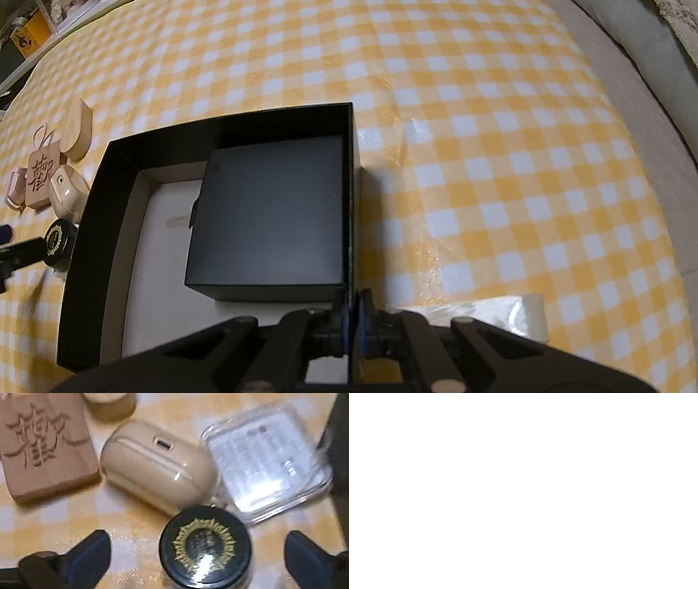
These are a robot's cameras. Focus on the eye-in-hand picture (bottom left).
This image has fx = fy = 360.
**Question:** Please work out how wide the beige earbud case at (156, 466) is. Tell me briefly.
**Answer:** 44 millimeters, roughly.

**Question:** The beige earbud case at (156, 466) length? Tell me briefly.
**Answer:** Approximately 72 millimeters.

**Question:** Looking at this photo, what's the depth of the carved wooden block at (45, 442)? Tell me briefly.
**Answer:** Depth: 226 millimeters.

